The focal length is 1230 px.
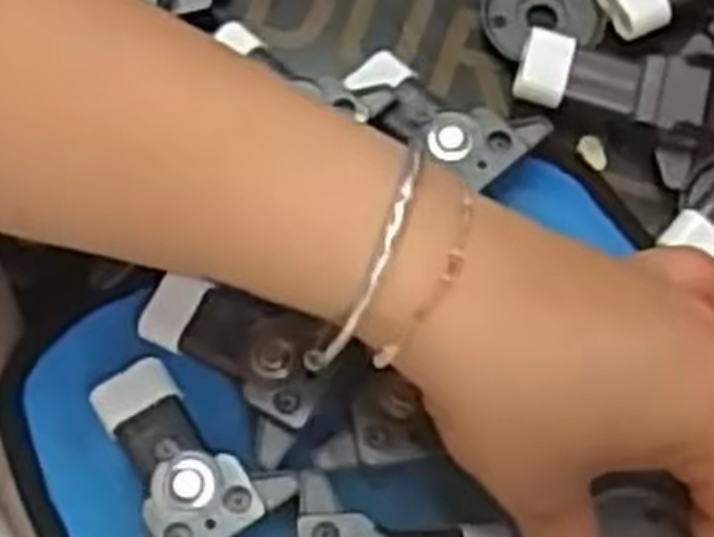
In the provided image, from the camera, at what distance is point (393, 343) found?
11.66 inches

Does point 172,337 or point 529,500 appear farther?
point 172,337

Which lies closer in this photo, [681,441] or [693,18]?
[681,441]

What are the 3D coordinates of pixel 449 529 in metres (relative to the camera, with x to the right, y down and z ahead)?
(0.028, 0.078, 0.368)

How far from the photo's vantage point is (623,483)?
0.359 m

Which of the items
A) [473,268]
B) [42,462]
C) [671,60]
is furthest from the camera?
[671,60]

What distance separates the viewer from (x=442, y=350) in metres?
0.292

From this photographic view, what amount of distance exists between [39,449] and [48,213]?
10.2cm

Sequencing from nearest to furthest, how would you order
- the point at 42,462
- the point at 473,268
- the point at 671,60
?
the point at 473,268 → the point at 42,462 → the point at 671,60

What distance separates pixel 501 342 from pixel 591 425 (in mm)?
30

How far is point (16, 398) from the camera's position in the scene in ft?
1.250

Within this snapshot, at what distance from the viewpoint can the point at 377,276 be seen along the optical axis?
287 mm

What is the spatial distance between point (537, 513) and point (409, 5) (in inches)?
7.95

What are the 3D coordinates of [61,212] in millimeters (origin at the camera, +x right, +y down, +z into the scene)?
(-72, -14, 300)

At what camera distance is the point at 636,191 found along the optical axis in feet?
1.379

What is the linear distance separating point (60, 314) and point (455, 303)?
163mm

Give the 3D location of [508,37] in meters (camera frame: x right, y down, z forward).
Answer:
(0.053, -0.081, 0.437)

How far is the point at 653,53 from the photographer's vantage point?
1.373 feet

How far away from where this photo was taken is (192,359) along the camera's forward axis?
1.272 ft

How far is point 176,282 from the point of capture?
0.389 metres

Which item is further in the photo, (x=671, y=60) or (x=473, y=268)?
(x=671, y=60)

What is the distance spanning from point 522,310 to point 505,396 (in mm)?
21

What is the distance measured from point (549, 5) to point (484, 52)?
0.097 feet
